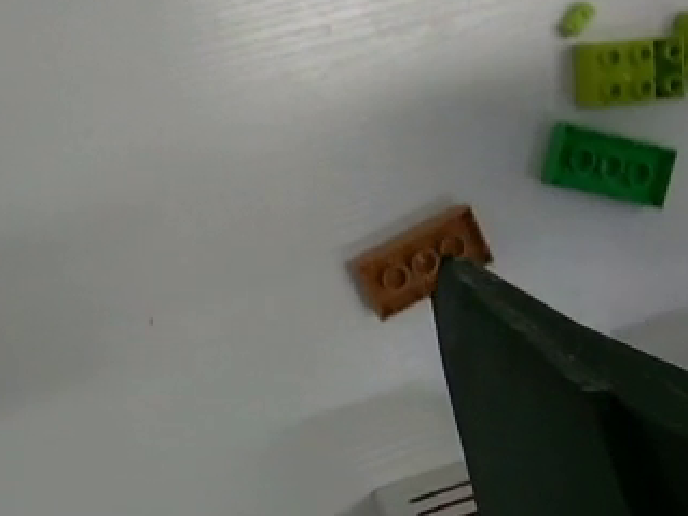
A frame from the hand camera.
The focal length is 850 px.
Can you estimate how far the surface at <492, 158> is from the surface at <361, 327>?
10.6 cm
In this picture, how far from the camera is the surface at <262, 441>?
42.8 cm
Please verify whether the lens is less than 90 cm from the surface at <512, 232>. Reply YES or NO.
YES
